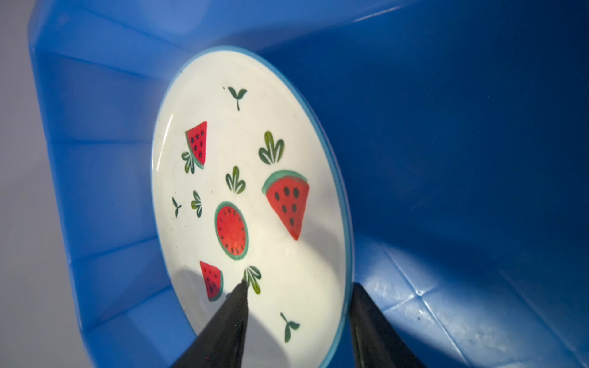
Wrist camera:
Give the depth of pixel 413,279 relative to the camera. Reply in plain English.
Maybe 10.8 cm.

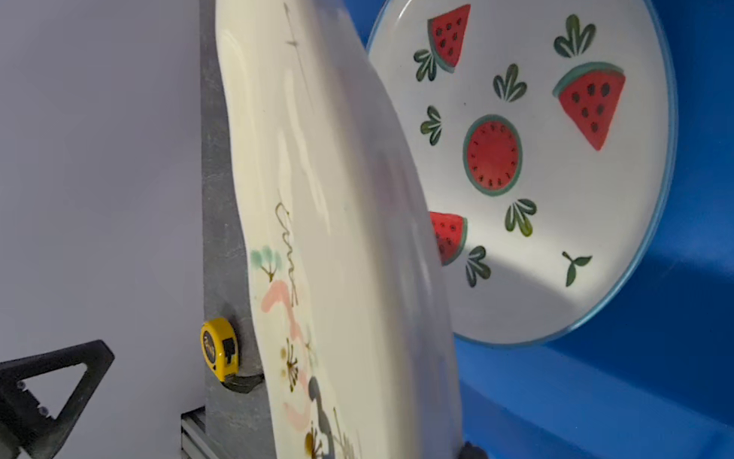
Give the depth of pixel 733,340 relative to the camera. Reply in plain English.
Maybe 20.2 cm.

